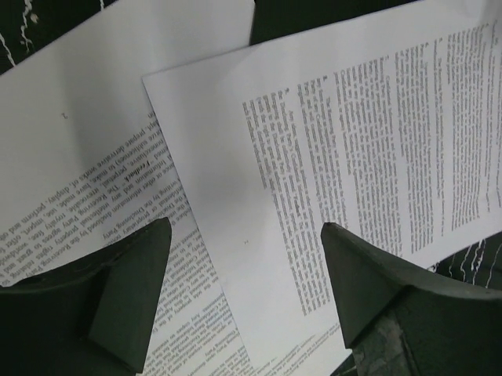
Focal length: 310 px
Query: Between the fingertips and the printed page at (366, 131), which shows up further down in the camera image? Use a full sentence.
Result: In the camera image, the fingertips appear further down.
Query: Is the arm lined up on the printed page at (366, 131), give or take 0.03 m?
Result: No.
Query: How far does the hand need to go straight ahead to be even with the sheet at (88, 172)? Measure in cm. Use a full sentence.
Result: Counting only the direction the gripper points, the sheet at (88, 172) is ahead of the jaw tips by 1.8 cm.
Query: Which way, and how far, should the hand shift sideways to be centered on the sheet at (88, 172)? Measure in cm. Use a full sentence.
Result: To line the gripper up with the sheet at (88, 172), it needs to move 7.6 cm left.
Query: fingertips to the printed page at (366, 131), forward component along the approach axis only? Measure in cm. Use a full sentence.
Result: For the fingertips to be even with the printed page at (366, 131), the arm must advance 7.8 cm.
